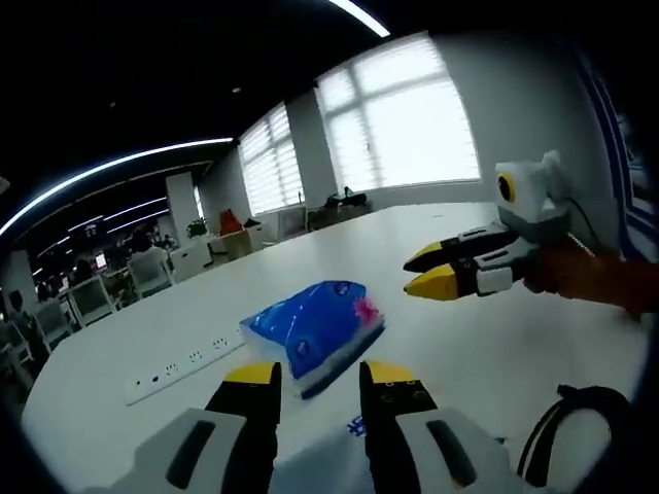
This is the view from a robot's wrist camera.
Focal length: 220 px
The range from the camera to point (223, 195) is 5.0 metres.
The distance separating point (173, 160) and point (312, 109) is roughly 3.2 metres.
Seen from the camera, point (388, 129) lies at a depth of 2.0 metres.
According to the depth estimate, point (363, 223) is 1.1 metres from the camera.
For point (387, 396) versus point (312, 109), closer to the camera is point (387, 396).
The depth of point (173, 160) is 3.5 metres.
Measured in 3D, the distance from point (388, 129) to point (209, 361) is 2.5 metres.
